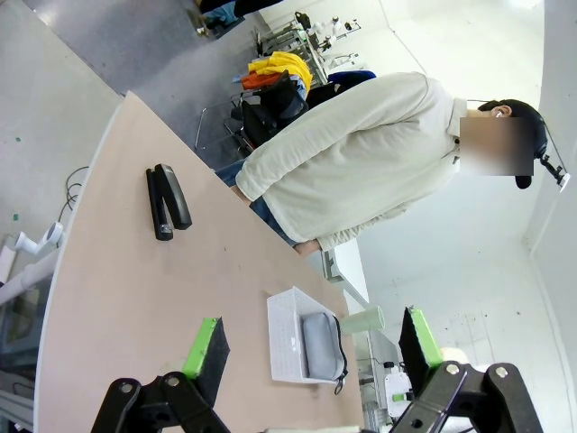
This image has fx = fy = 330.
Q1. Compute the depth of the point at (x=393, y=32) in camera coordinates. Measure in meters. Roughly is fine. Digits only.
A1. 3.67

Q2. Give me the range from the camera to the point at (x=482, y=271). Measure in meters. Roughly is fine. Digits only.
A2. 2.82

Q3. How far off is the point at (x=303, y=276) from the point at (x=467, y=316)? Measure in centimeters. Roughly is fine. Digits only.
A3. 246

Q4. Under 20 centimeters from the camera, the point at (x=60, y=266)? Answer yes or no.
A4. No

